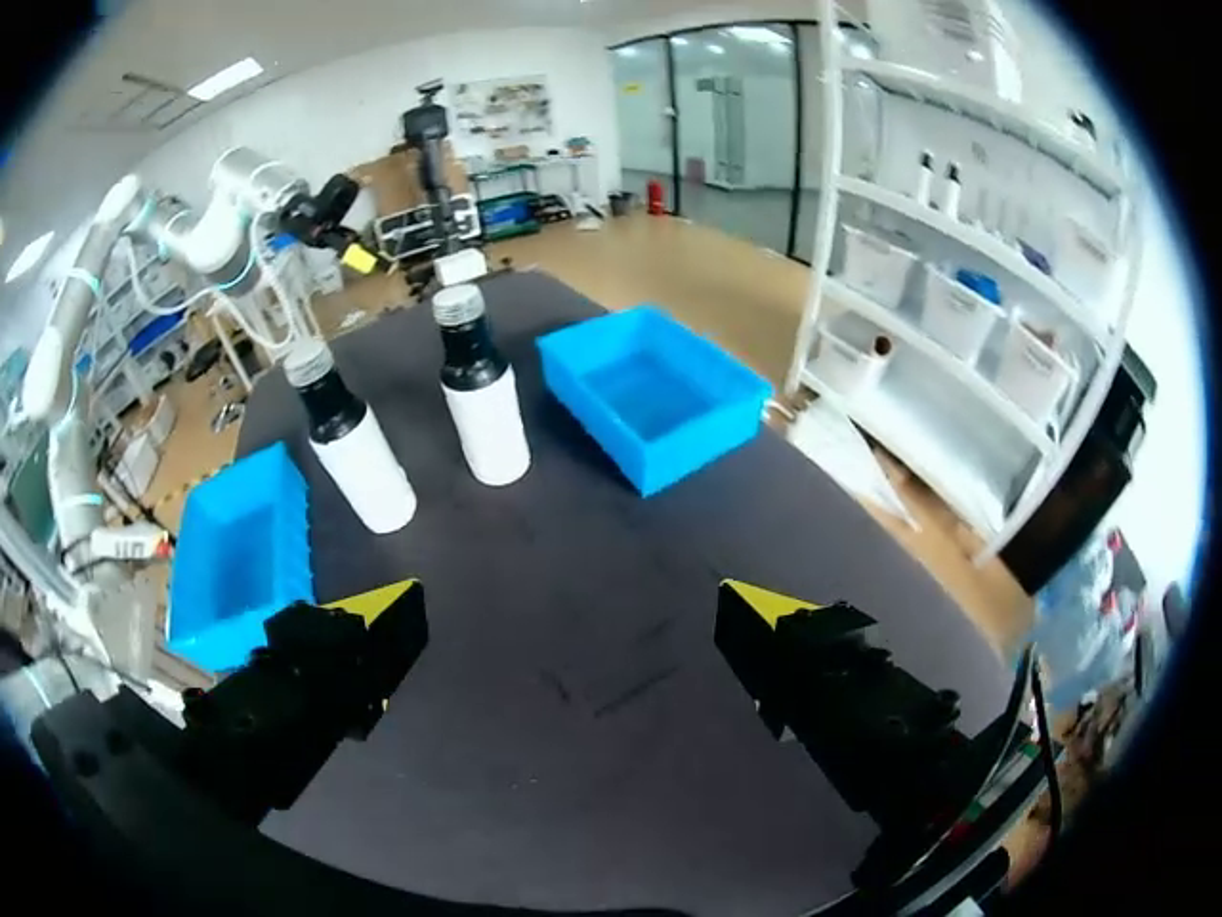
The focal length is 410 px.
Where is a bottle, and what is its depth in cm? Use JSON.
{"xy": [478, 377], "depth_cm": 32.3}
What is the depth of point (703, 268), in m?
2.74
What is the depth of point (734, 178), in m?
3.05
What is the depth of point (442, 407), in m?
0.51
